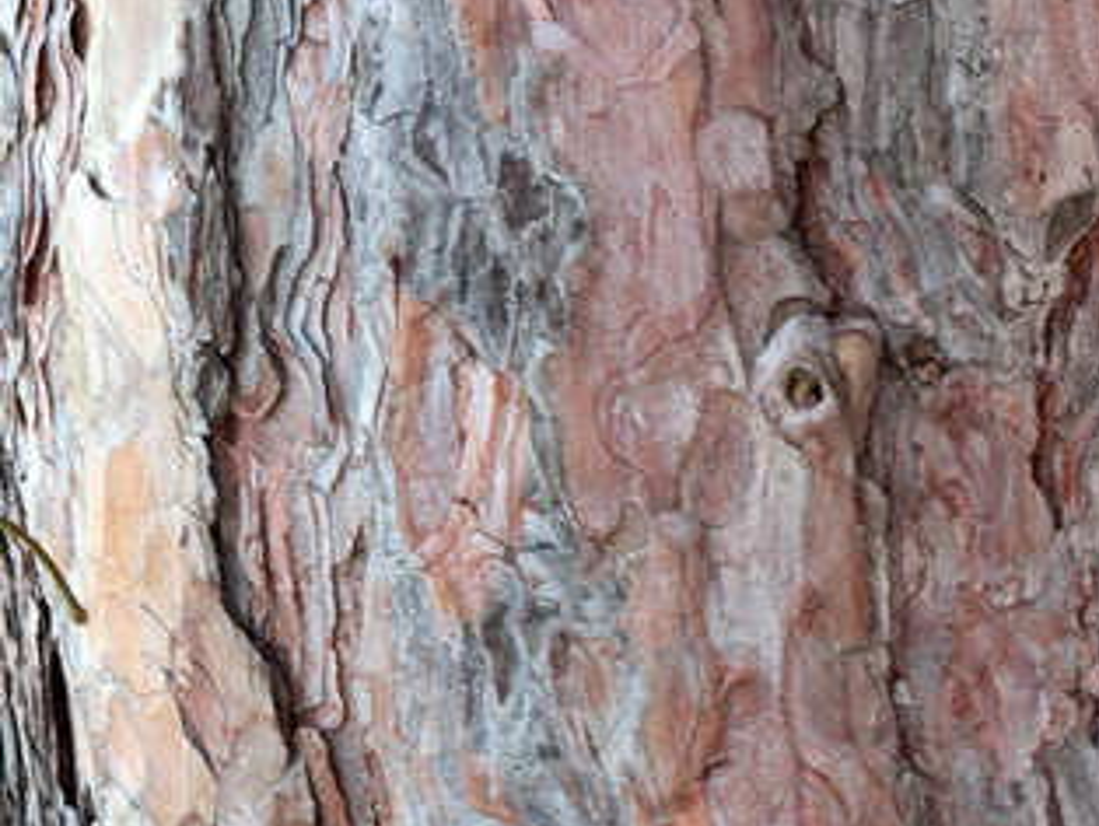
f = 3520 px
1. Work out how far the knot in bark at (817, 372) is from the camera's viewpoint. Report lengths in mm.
About 889 mm.
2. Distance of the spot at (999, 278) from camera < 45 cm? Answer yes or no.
No.
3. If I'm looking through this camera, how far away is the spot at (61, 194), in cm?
About 94.8 cm.
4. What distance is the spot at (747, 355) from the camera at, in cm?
About 88.7 cm.
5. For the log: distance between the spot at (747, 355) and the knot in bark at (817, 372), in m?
About 0.018 m.
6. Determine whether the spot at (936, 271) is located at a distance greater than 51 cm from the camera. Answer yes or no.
Yes.
